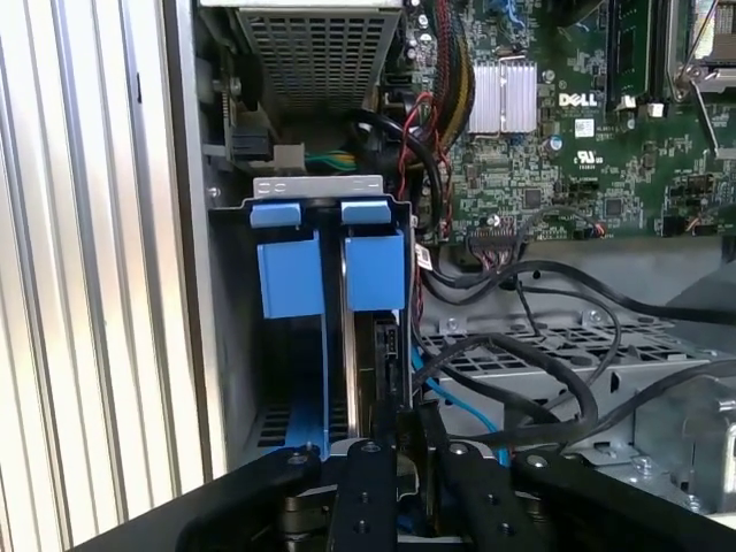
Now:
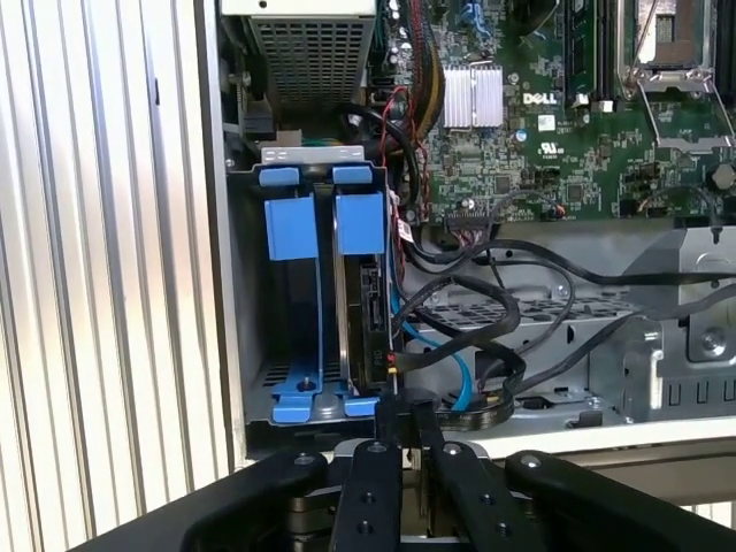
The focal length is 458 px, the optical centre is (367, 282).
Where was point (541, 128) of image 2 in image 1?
[578, 134]
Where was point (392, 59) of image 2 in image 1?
[410, 53]
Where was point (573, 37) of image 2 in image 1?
[619, 28]
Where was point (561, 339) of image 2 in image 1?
[604, 388]
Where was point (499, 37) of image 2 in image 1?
[533, 27]
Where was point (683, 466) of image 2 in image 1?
out of view
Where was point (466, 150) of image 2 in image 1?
[492, 158]
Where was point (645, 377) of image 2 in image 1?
[717, 453]
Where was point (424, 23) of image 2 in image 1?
[453, 13]
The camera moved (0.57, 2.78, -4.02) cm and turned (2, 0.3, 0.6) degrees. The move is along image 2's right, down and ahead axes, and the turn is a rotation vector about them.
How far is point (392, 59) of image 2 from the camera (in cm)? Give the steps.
Match in image 1: (410, 53)
Lens distortion: small
Corrected for the turn = (410, 53) rotated by (-2, -0.3, -0.6) degrees = (405, 72)
Shift in x = 405 - 392 = 13 px
Pixels from centre = 405 - 367 = 38 px
Depth = (focal length * move right - pixels from centre * move ahead) / shift = (458 * 0.57 - 38 * (-4.02)) / 13 = (261.06 - (-152.76)) / 13 = 413.82 / 13 = 31.8 cm
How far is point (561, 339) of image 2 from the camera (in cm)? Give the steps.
Match in image 1: (604, 388)
Lens distortion: small
Corrected for the turn = (604, 388) rotated by (-2, -0.3, -0.6) degrees = (604, 402)
Shift in y = 402 - 339 = 63 px
Pixels from centre = 402 - 282 = 120 px
Depth = (focal length * move down - pixels from centre * move ahead) / shift = (458 * 2.78 - 120 * (-4.02)) / 63 = (1273.24 - (-482.4)) / 63 = 1755.64 / 63 = 27.9 cm
